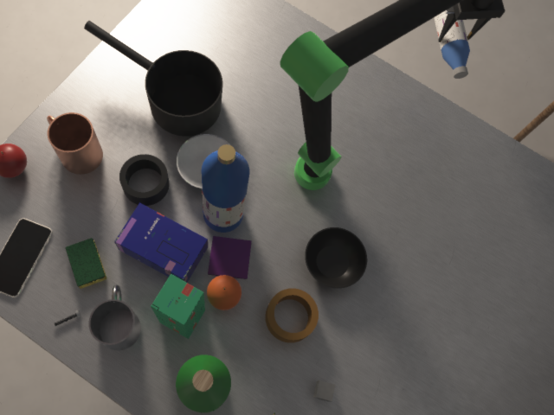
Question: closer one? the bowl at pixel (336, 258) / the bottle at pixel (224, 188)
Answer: bottle

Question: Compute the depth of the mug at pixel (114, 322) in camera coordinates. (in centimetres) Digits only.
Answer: 114

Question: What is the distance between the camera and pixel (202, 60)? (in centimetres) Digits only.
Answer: 129

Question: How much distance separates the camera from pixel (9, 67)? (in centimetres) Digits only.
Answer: 211

